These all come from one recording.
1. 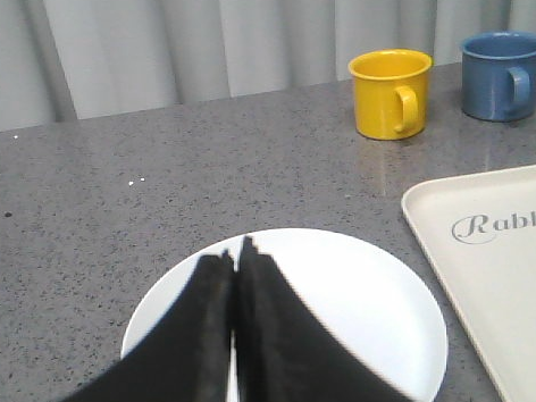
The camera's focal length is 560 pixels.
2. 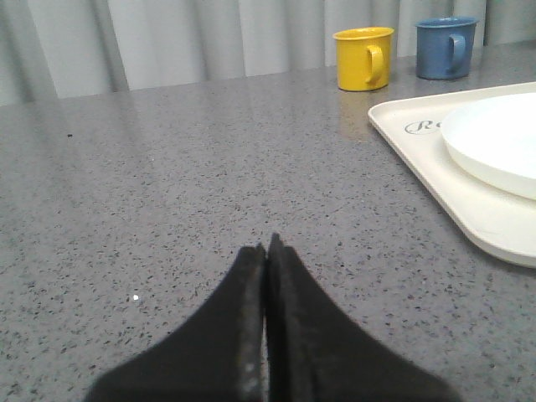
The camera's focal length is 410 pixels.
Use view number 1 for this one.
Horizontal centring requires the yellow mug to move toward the left.
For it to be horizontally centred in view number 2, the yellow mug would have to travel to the left.
